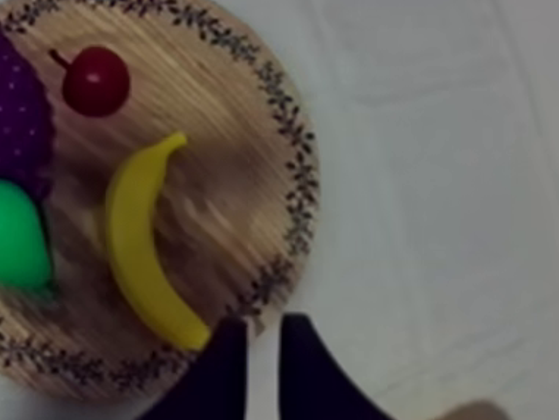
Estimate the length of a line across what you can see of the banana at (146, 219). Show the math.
Actual span: about 12.1 cm
Opposite edges: (138, 152), (160, 337)
Apparent span = sqrt((160 - 138)^2 + (337 - 152)^2) = 186 px
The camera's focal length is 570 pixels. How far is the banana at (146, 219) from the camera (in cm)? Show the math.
Distance from the camera = focal length * actual span / apparent span = 570 * 12.1 / 186 = 37.1 cm
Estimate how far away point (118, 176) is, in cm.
36.0
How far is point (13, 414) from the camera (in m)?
0.34
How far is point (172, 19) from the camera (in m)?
0.40
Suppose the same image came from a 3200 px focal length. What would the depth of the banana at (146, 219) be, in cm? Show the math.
Distance from the camera = focal length * actual span / apparent span = 3200 * 12.1 / 186 = 208.2 cm
